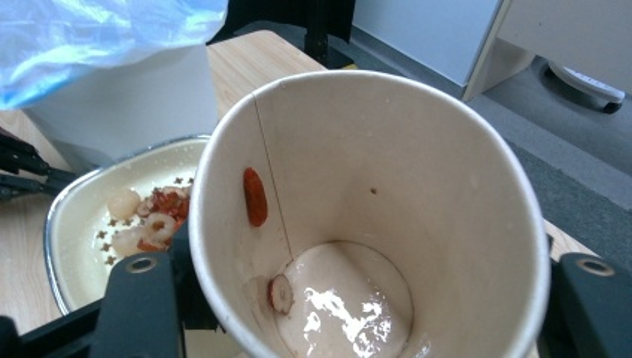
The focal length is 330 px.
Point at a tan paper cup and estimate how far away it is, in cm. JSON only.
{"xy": [446, 242], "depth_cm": 10.5}
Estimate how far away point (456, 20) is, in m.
1.39
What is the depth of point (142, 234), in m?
0.23
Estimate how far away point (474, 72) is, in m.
1.45
